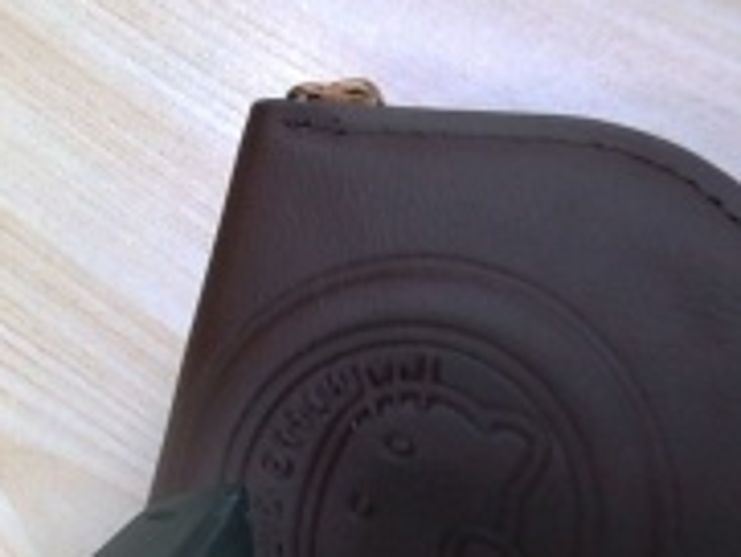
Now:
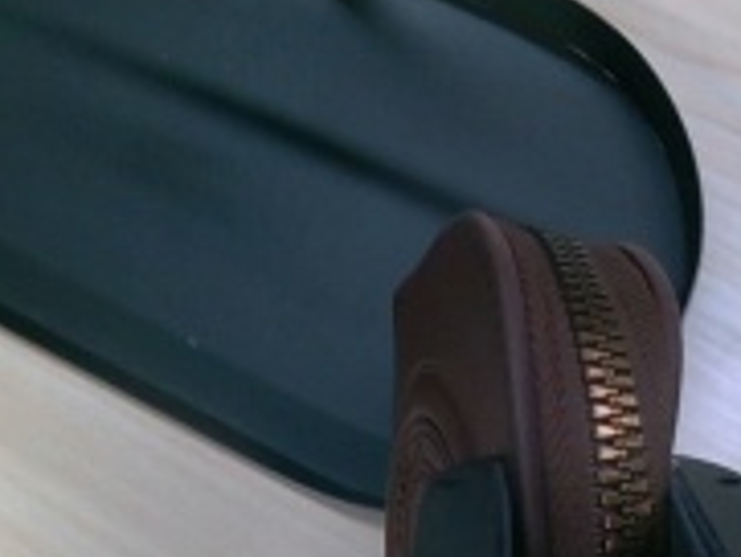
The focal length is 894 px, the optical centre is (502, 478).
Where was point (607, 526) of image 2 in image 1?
moved
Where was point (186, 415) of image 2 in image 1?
out of view
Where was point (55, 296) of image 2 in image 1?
out of view
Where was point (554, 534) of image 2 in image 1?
moved
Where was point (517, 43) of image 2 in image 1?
out of view
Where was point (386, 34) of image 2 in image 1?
out of view
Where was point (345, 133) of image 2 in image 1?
out of view
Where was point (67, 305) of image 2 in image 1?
out of view
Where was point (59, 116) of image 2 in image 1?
out of view
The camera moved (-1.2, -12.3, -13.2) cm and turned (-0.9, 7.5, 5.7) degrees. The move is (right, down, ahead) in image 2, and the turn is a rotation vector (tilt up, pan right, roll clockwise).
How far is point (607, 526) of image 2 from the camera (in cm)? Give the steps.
Match in image 1: it moved, so can't triangulate
Depth by eye ≈ 10.4 cm
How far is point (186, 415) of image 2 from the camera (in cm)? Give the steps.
Match in image 1: out of view, so can't triangulate
Depth by eye ≈ 27.8 cm
